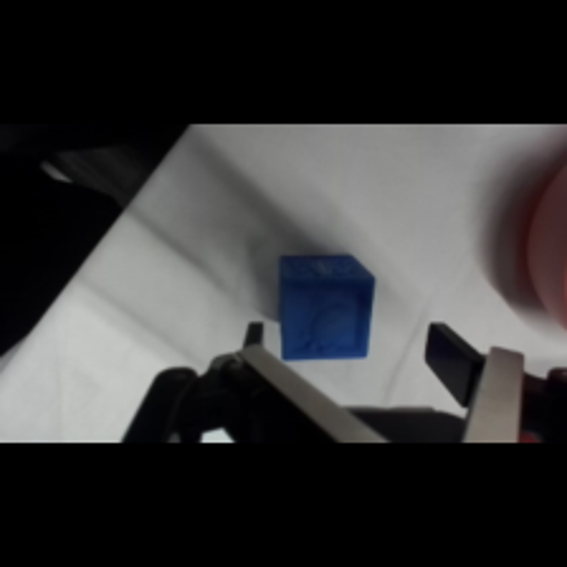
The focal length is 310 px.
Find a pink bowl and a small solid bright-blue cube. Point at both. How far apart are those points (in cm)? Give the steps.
Pink bowl: at (548, 236), depth ≈ 19.1 cm
Small solid bright-blue cube: at (325, 302), depth ≈ 18.6 cm
Difference in the image plane ≈ 14.6 cm
Depth difference = 19.1 − 18.6 = 0.5 cm
Straight-line distance = √(difference in the image plane² + depth difference²) = √(14.6² + 0.5²) = 14.6 cm
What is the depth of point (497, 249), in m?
0.23
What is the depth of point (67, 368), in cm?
24.7
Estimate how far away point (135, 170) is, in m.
1.07
